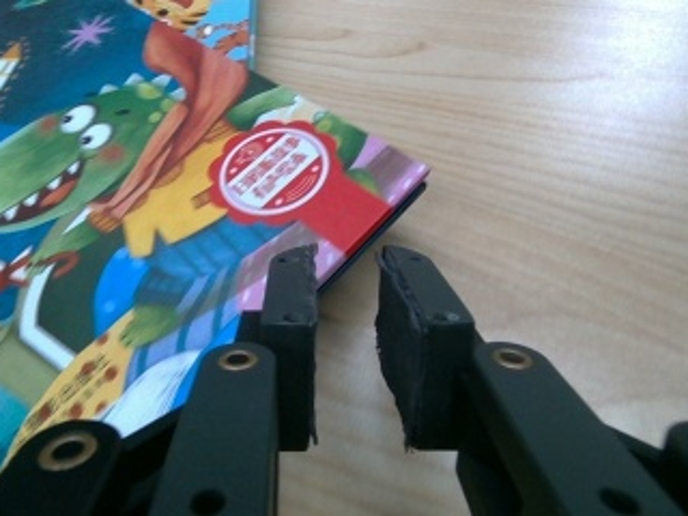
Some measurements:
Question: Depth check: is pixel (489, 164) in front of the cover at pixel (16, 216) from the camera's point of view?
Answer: Nope

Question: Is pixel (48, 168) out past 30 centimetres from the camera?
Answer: Nope

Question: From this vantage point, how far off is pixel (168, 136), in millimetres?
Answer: 132 millimetres

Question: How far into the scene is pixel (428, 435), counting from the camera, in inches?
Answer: 3.1 inches

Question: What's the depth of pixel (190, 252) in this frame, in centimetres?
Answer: 10.3 centimetres

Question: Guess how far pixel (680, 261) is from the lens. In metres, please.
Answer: 0.133 metres

